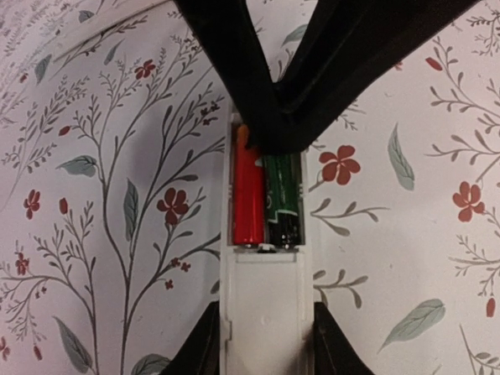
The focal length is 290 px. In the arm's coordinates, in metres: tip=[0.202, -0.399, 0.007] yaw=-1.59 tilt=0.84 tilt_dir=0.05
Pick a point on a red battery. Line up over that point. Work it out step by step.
Red battery: pixel (248, 192)
Where the gripper would land: (267, 314)
Offset right in the picture: about -0.004 m
Offset up in the picture: about 0.041 m
Picture right, in the arm's axes = (cos(yaw), sin(yaw)) = (cos(-1.59), sin(-1.59)) = (-0.019, -1.000)
Picture up, in the arm's axes = (-sin(yaw), cos(yaw)) = (1.000, -0.019)
Move = offset right * picture right + offset up * picture up = -0.004 * (-0.019, -1.000) + 0.041 * (1.000, -0.019) = (0.041, 0.003) m
Target = tip + move = (0.202, -0.399) + (0.041, 0.003) = (0.243, -0.396) m
Distance to move = sqrt(0.041^2 + 0.003^2) = 0.041 m
Lined up to begin with (within 0.02 m)? 0.041 >= 0.02, so no
